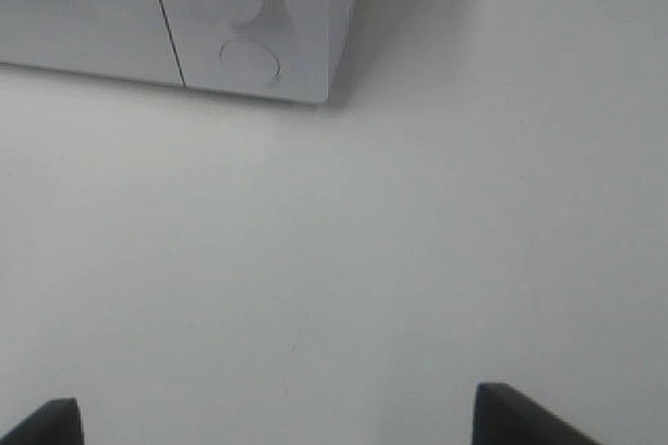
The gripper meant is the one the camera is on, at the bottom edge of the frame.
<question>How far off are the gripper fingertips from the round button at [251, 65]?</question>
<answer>approx. 0.301 meters</answer>
